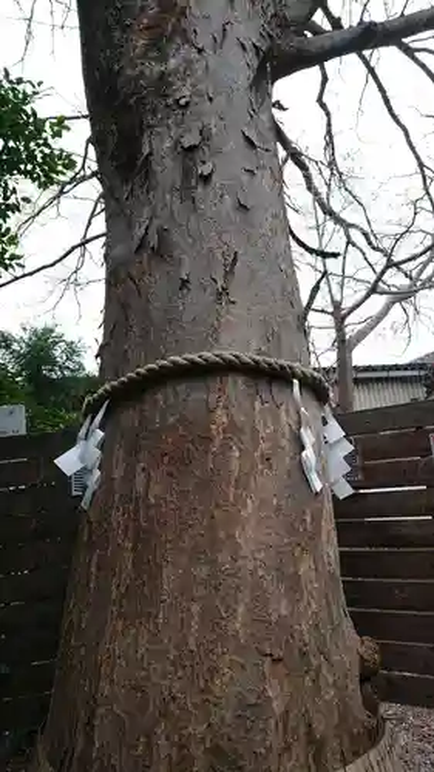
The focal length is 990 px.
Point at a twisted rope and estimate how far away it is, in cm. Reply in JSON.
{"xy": [207, 366], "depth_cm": 335.7}
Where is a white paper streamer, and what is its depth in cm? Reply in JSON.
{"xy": [308, 443], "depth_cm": 340.3}
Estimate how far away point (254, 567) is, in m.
3.184
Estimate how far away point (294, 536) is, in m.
3.273
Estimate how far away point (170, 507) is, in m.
3.249
